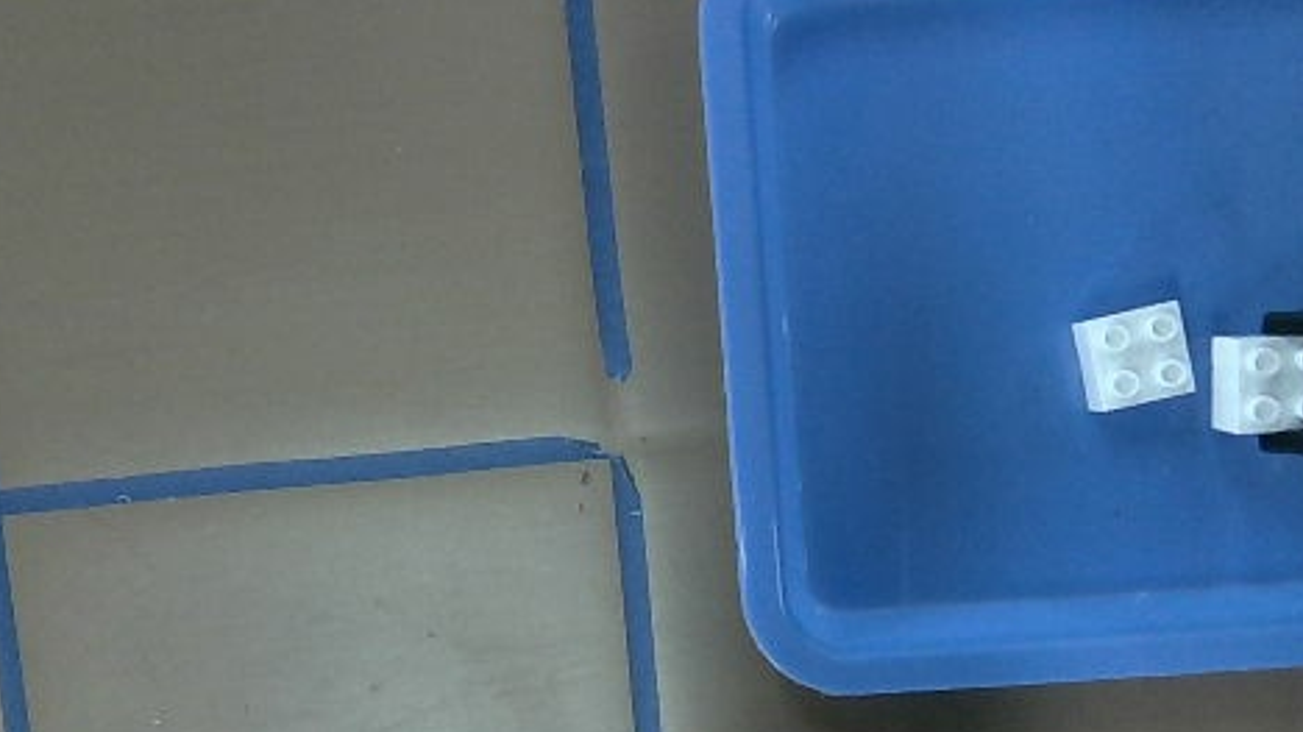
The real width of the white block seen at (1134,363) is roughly 0.036 metres.
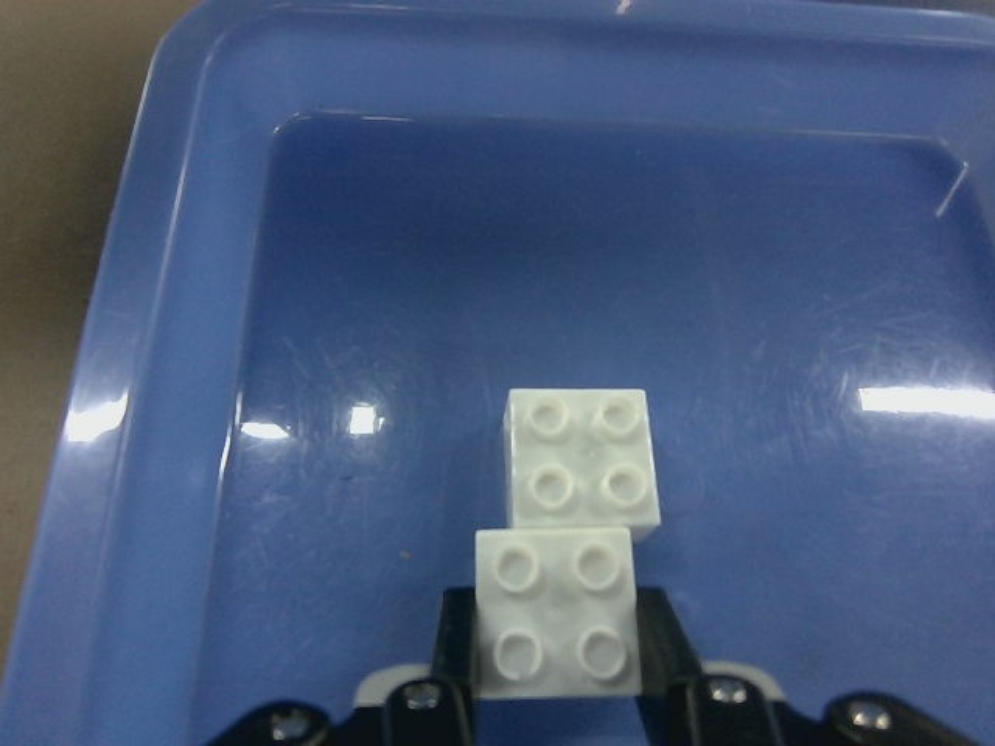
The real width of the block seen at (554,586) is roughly 0.031 metres.
